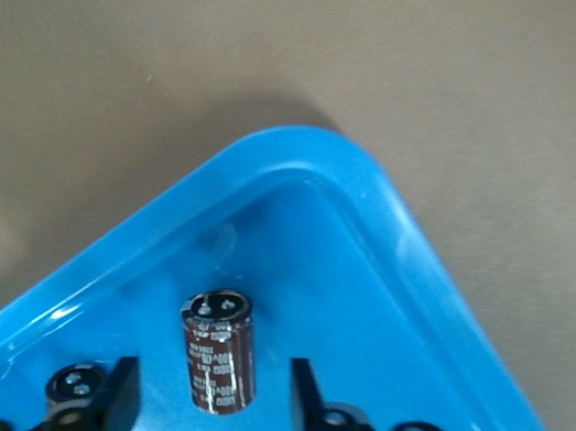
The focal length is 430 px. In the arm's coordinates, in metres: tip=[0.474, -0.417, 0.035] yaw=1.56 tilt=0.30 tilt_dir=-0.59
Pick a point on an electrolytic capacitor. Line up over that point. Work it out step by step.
Electrolytic capacitor: at (218, 352)
Going straight down, the gripper lands at: (213, 393)
Error right in the image ≈ 0.005 m
Error up in the image ≈ 0.023 m
Image right, in the arm's axes = (cos(yaw), sin(yaw)) = (cos(1.56), sin(1.56)) = (0.011, 1.000)
Image up, in the arm's axes = (-sin(yaw), cos(yaw)) = (-1.000, 0.011)
Move = error right × image right + error up × image up = 0.005 × (0.011, 1.000) + 0.023 × (-1.000, 0.011) = (-0.023, 0.005) m
Target = tip + move = (0.474, -0.417) + (-0.023, 0.005) = (0.451, -0.412) m
Distance to move = √((-0.023)² + 0.005²) = 0.024 m
Lined up already (within 0.02 m)? 0.024 ≥ 0.02, so no
